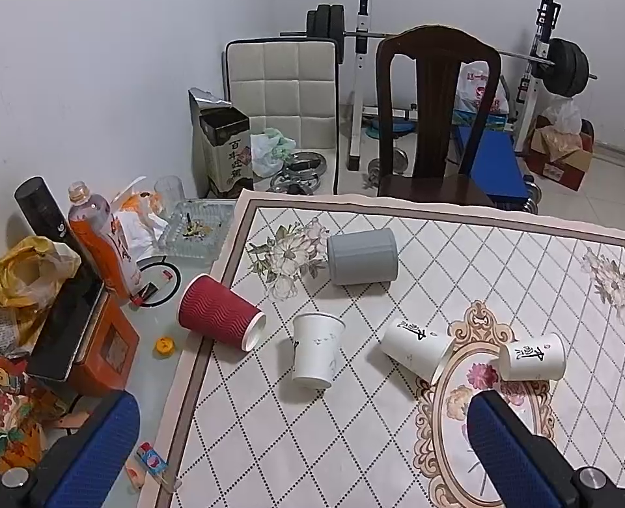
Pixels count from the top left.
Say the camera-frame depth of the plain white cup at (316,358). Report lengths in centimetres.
51 centimetres
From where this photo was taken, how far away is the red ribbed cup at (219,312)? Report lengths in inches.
21 inches
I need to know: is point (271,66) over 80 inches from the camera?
No
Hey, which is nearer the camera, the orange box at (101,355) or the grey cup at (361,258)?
The orange box
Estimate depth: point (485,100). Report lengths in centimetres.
123 centimetres
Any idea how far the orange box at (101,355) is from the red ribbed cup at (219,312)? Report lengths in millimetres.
179 millimetres
